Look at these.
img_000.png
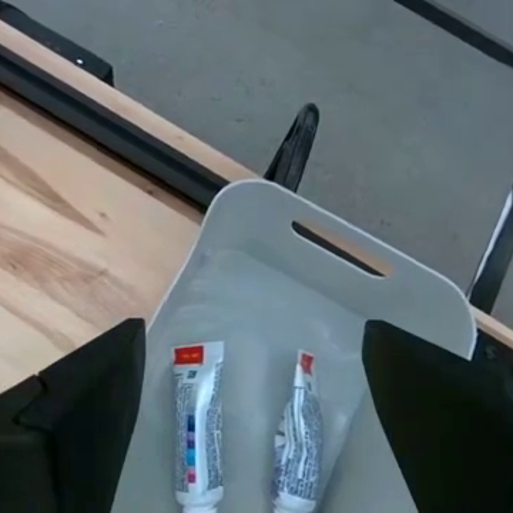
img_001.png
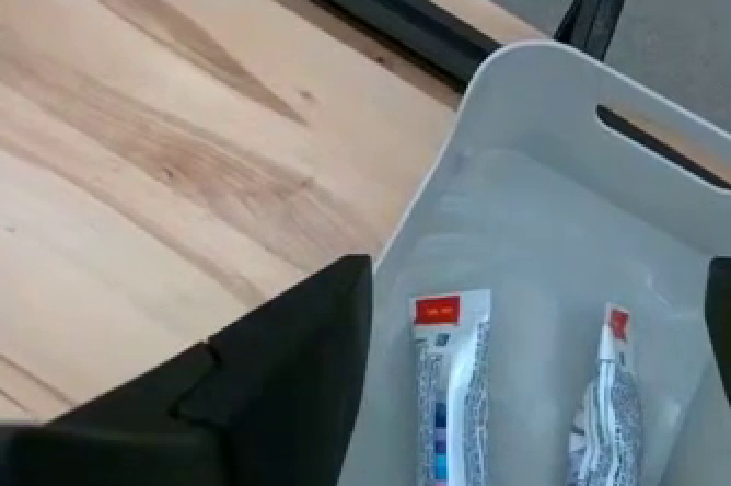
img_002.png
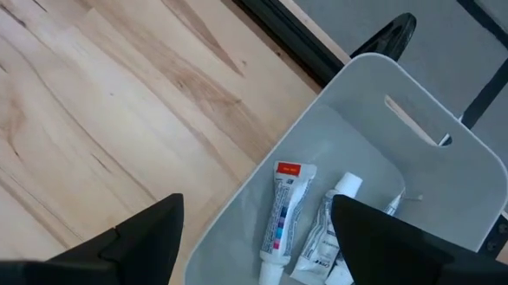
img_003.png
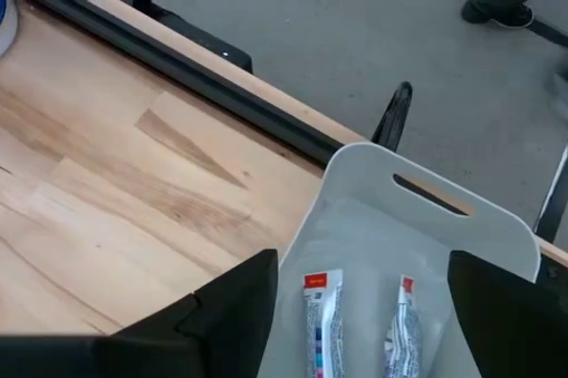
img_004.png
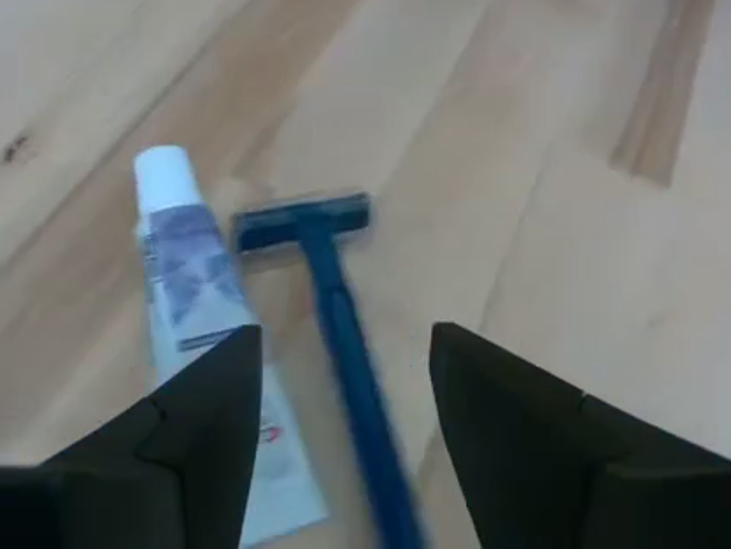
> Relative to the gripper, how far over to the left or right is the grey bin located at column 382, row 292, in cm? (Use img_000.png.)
8.3 to the right
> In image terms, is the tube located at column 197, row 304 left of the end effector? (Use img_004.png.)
yes
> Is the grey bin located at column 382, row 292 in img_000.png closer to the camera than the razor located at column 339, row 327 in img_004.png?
no
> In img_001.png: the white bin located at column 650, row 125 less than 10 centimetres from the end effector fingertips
no
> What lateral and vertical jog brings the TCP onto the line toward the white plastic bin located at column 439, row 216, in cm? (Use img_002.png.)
14.8 to the right, 6.1 down
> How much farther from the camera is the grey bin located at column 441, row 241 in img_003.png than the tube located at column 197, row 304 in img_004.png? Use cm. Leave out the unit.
14.7
